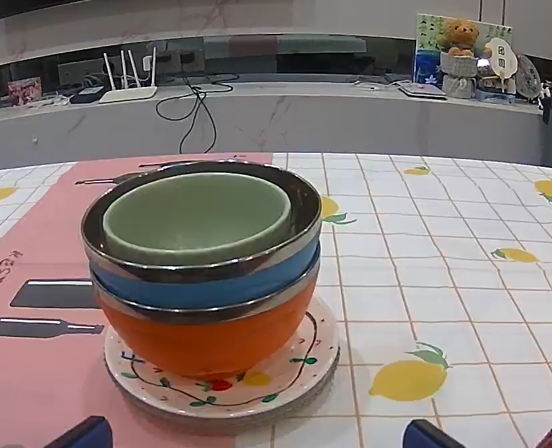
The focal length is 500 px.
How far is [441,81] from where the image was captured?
167.5cm

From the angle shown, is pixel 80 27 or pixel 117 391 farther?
pixel 80 27

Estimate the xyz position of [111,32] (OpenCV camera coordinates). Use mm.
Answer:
(-590, -725, 1682)

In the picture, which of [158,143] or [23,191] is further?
[158,143]

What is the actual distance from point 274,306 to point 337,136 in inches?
55.26

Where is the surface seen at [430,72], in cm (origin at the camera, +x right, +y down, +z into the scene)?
(55.1, -56.3, 169.0)

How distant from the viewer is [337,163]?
663mm

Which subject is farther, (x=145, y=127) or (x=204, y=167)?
(x=145, y=127)

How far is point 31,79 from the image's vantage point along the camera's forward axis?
5.735 feet

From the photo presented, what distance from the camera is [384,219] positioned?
506 millimetres

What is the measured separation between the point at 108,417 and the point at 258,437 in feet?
0.299

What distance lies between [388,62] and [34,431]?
1757 millimetres

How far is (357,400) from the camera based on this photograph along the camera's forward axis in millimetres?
284

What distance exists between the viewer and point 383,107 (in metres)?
1.544

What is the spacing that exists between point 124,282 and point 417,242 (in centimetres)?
31.2

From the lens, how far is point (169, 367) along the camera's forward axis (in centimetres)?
26.1

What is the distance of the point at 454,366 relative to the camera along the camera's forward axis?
30.8cm

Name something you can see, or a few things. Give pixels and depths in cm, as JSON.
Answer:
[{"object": "pale green bowl", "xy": [198, 221], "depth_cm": 28.1}, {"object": "painted white plate", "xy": [314, 353], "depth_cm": 29.7}, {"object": "grey plate", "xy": [241, 423], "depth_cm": 25.8}, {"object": "blue bowl", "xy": [202, 290], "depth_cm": 22.7}, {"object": "orange bowl", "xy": [201, 340], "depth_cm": 23.9}]
